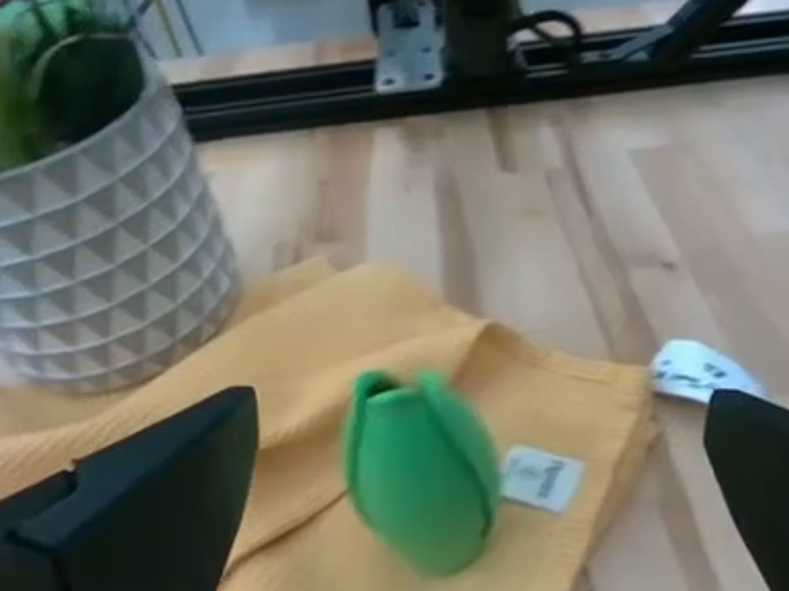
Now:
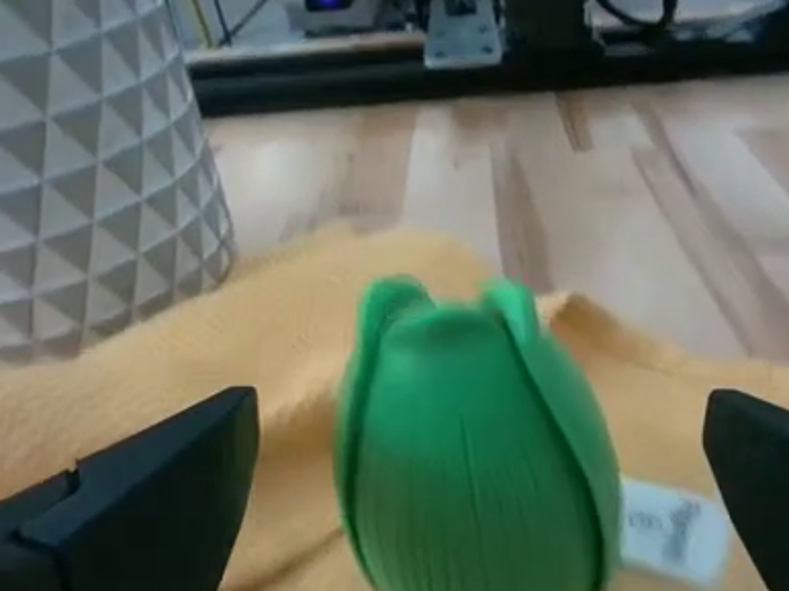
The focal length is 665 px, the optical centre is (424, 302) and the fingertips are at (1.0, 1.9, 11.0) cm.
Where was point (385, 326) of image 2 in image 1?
[367, 399]
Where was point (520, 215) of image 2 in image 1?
[456, 237]
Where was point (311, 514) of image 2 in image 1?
[325, 484]
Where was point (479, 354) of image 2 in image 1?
[415, 414]
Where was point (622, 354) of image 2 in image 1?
[522, 360]
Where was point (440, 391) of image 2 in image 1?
[396, 436]
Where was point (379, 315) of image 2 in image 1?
[363, 392]
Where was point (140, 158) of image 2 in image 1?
[176, 238]
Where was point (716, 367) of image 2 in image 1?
[583, 369]
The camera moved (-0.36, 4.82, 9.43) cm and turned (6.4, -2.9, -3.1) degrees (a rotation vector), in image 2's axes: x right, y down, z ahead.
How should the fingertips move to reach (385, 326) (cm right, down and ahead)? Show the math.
In image 1: (367, 399)
Lens distortion: small
With the camera's turn undone = (367, 399) rotated by (-6.4, 2.9, 3.1) degrees = (393, 474)
Shift in y = 474 - 326 = 148 px
Pixels from centre = 474 - 302 = 172 px
Depth = (focal length * move down - pixels from centre * move ahead) / shift = (665 * 4.82 - 172 * 9.43) / 148 = (3205.3 - 1621.96) / 148 = 1583.34 / 148 = 10.7 cm
Right of the camera = (x - centre x) * depth / focal length = (385 - 424) * 10.7 / 665 = -0.6 cm
Down from the camera = (y - centre y) * depth / focal length = (326 - 302) * 10.7 / 665 = 0.4 cm
From the fingertips = (right, down, depth) - fingertips = (-0.6, 0.4, 10.7) - (1.0, 1.9, 11.0) = (-1.6, -1.5, -0.3) cm
If I closed now, would that point be between the fingertips? maybe
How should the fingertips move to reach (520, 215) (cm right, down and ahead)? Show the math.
In image 1: (456, 237)
Lens distortion: small
With the camera's turn undone = (456, 237) rotated by (-6.4, 2.9, 3.1) degrees = (491, 314)
Shift in y = 314 - 215 = 99 px
Pixels from centre = 314 - 302 = 12 px
Depth = (focal length * move down - pixels from centre * move ahead) / shift = (665 * 4.82 - 12 * 9.43) / 99 = (3205.3 - 113.16) / 99 = 3092.14 / 99 = 31.2 cm
Right of the camera = (x - centre x) * depth / focal length = (520 - 424) * 31.2 / 665 = 4.5 cm
Down from the camera = (y - centre y) * depth / focal length = (215 - 302) * 31.2 / 665 = -4.1 cm
From the fingertips = (right, down, depth) - fingertips = (4.5, -4.1, 31.2) - (1.0, 1.9, 11.0) = (3.5, -6.0, 20.2) cm
If I closed now, would that point be between the fingertips? no
